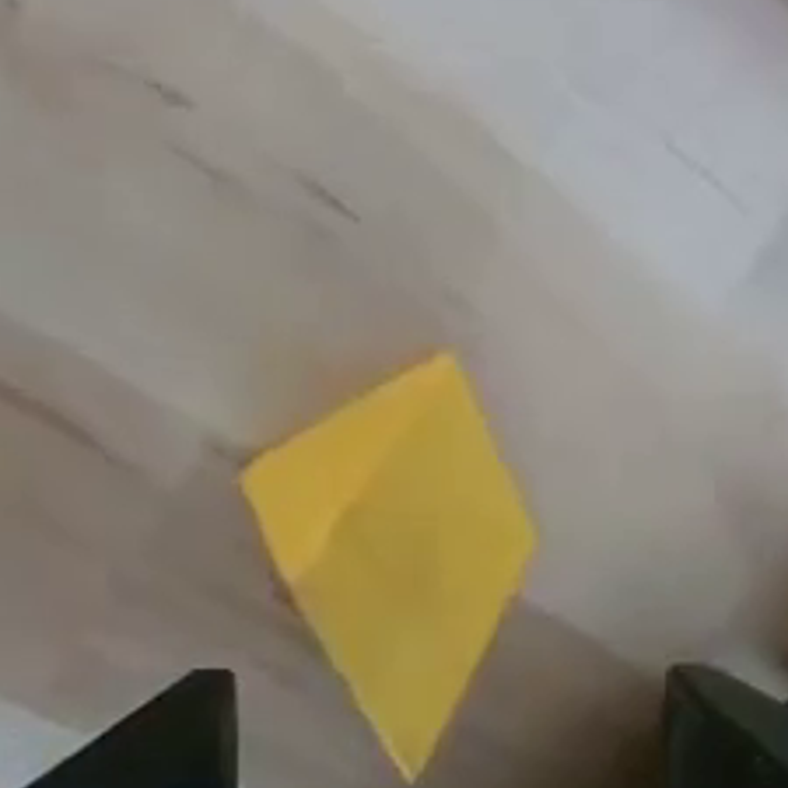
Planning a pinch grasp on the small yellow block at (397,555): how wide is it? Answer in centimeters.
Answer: 3.3
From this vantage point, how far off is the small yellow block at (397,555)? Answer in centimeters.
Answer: 14.8
